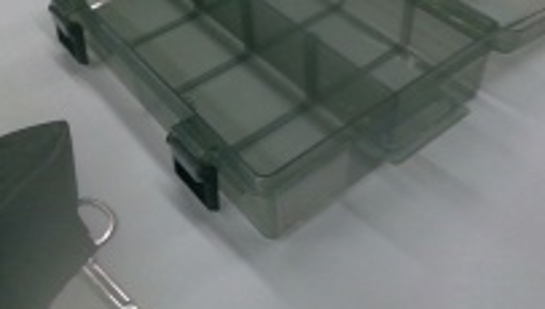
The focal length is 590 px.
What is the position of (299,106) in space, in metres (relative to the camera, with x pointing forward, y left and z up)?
(0.270, -0.013, 0.023)

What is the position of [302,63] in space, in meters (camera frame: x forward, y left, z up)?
(0.261, -0.014, 0.041)

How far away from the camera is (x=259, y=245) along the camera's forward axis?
22.5 cm

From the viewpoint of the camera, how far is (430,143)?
0.253 m

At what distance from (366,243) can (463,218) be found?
1.56 inches

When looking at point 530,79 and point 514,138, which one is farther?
point 530,79

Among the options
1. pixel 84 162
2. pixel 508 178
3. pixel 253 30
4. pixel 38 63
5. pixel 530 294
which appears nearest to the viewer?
pixel 530 294

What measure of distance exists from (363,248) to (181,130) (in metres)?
0.082

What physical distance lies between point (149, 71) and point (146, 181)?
4.7cm

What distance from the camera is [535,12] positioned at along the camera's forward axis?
11.99 inches

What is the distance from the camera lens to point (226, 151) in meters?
0.209

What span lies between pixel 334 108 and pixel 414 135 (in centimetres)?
4.2

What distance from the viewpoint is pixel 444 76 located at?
227mm

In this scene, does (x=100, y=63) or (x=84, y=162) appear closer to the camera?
(x=84, y=162)

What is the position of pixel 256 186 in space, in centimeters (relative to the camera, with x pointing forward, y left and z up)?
(19.9, 0.5, -1.0)

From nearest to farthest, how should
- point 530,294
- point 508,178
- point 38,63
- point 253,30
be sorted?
point 530,294 < point 508,178 < point 253,30 < point 38,63

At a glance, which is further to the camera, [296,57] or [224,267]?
[296,57]

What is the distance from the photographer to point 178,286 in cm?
21.6

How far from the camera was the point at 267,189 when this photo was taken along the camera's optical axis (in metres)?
0.199

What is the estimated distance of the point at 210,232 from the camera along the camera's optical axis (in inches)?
9.08

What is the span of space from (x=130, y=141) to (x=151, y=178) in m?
0.025

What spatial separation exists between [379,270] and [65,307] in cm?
11.2

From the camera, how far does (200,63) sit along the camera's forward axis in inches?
11.60
